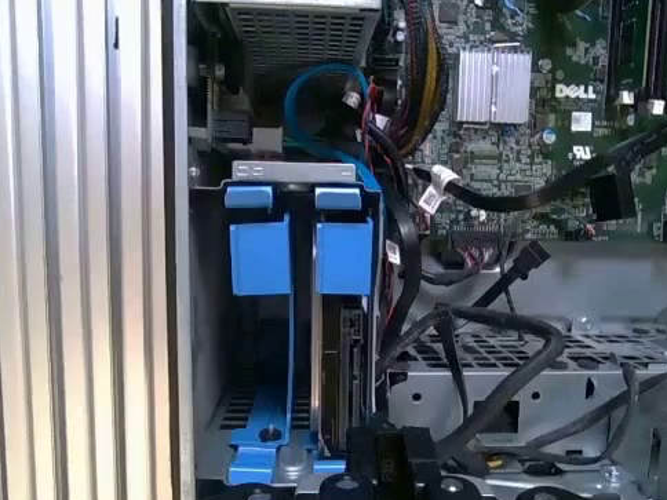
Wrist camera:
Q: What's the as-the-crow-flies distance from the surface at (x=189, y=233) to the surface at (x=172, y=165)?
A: 0.9 inches.
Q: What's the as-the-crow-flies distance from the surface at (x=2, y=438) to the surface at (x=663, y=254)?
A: 17.9 inches.
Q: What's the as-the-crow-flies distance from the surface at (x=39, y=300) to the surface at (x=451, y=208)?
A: 10.4 inches.
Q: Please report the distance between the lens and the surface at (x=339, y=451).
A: 8.1 inches.
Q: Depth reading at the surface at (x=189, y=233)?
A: 7.3 inches.
